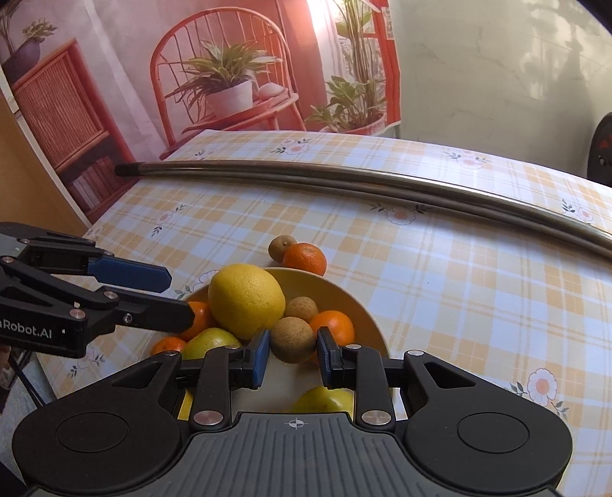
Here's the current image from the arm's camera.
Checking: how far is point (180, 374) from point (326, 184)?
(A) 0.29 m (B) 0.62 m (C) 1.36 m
(A)
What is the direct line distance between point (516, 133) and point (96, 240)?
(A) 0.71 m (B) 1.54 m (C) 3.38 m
(B)
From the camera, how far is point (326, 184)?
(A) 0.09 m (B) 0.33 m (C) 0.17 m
(B)
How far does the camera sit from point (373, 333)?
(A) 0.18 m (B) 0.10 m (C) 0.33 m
(A)
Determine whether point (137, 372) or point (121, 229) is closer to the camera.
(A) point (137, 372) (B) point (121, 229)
(A)
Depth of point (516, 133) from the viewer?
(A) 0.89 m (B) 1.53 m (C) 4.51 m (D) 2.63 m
(A)
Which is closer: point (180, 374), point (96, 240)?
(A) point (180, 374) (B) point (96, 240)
(A)
